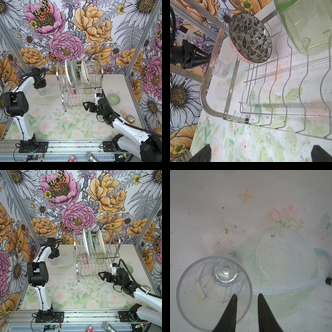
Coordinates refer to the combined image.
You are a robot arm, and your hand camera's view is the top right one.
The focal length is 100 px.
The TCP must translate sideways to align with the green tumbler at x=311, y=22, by 6.8 centimetres right.
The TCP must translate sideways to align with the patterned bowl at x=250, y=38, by 2.9 centimetres left.
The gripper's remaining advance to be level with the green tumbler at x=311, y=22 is 9.7 centimetres.
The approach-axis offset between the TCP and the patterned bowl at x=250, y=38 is 26.7 centimetres.
